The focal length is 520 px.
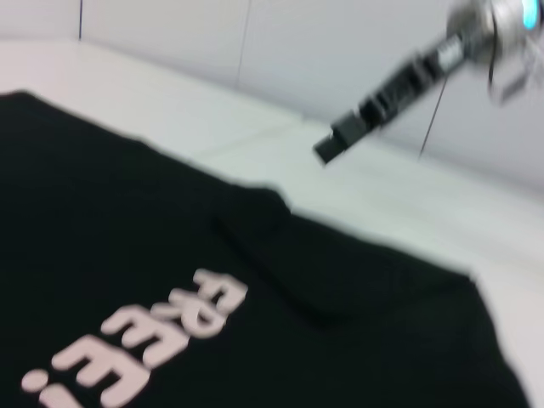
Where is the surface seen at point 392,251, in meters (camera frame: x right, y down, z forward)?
(0.123, 0.043, 0.506)

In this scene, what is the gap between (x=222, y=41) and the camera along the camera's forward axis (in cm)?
97.8

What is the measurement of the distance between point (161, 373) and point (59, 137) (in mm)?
387

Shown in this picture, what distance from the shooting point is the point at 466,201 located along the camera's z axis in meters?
0.71

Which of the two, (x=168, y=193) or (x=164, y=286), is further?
(x=168, y=193)

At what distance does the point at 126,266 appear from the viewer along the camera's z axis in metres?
0.40

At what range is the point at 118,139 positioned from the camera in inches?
24.81

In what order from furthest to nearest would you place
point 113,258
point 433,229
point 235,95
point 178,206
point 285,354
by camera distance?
point 235,95, point 433,229, point 178,206, point 113,258, point 285,354

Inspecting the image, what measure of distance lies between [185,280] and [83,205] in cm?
13.9

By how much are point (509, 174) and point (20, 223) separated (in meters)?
0.71

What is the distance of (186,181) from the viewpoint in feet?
1.84

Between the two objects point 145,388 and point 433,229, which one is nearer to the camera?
point 145,388

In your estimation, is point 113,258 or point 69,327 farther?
point 113,258

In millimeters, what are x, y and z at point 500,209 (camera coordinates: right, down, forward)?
(319, 3, 711)

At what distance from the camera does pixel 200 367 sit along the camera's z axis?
0.32 metres

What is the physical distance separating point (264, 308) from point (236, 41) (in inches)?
27.40

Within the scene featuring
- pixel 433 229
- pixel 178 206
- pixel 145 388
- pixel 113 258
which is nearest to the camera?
pixel 145 388

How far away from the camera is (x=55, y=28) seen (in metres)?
1.05

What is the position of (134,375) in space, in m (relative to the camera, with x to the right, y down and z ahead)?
(-0.076, 0.098, 0.304)

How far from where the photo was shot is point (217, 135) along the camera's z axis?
0.75 metres

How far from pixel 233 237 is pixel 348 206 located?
19.1cm

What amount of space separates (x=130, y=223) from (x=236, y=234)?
0.314 feet

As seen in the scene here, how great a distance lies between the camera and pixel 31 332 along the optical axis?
318 mm
